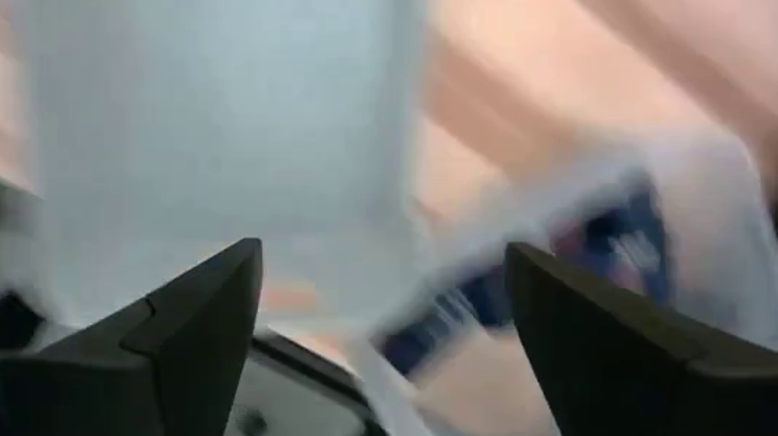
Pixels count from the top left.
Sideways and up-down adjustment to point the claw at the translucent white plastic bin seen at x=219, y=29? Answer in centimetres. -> Approximately 6.7 centimetres to the left and 4.3 centimetres up.
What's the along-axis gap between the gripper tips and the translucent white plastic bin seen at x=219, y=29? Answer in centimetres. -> About 13.8 centimetres.
